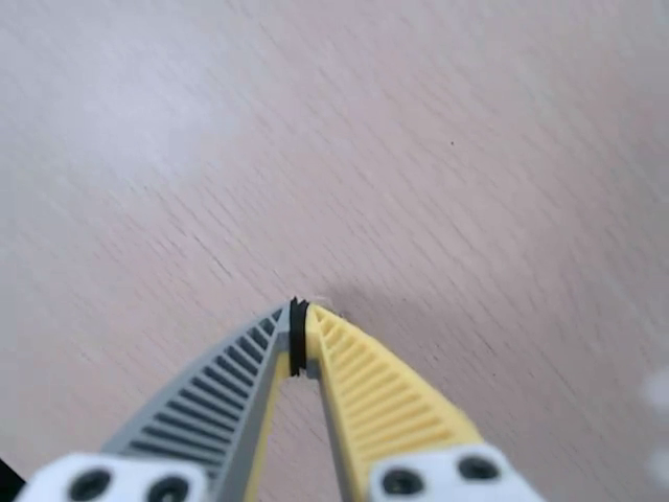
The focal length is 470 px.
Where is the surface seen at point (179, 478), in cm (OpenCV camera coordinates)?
(-2.1, 3.4, 7.0)

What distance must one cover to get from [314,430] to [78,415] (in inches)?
2.92

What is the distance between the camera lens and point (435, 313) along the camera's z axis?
13.5 centimetres

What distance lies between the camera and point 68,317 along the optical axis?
0.467ft

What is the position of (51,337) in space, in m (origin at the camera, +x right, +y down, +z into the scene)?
(-0.082, 0.028, 0.144)

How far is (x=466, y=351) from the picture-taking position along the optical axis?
137 mm

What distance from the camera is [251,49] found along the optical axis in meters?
0.121

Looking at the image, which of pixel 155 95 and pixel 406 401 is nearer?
pixel 406 401

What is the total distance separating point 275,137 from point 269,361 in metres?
0.059

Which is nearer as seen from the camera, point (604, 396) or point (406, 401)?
point (406, 401)

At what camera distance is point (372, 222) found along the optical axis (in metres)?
0.130

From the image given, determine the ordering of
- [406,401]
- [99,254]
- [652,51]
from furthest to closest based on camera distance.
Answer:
1. [99,254]
2. [652,51]
3. [406,401]

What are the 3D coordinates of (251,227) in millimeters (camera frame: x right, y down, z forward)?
(-20, -5, 132)

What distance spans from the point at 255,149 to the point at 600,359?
0.371 feet

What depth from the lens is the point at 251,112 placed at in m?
0.125

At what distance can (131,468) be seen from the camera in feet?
0.232

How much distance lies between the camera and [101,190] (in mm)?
133

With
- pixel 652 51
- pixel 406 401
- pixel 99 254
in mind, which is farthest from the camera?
pixel 99 254

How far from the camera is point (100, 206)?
0.438ft

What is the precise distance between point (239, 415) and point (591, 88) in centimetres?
11.2

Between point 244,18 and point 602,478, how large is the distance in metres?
0.167

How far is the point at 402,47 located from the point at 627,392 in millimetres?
116
